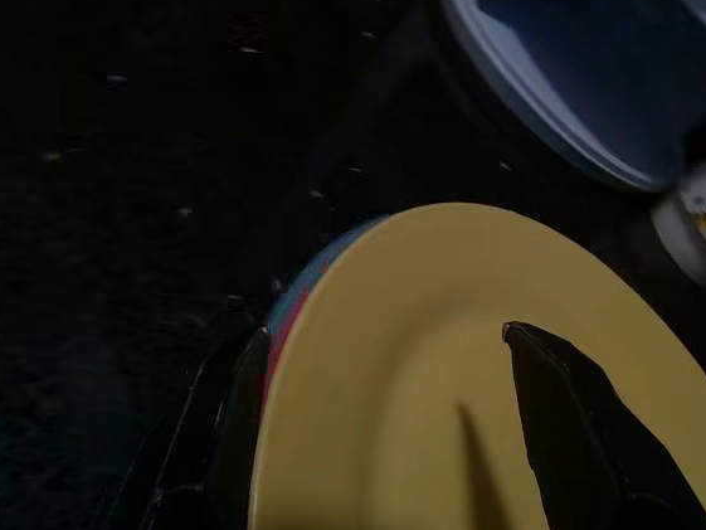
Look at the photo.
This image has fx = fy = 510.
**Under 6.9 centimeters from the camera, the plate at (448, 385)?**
no

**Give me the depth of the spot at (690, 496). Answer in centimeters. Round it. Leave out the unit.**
7

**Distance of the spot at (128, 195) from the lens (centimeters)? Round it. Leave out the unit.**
15

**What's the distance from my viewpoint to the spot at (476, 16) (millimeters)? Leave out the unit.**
320

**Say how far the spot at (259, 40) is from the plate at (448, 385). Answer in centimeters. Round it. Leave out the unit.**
16

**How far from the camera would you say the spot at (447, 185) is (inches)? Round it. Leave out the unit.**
9

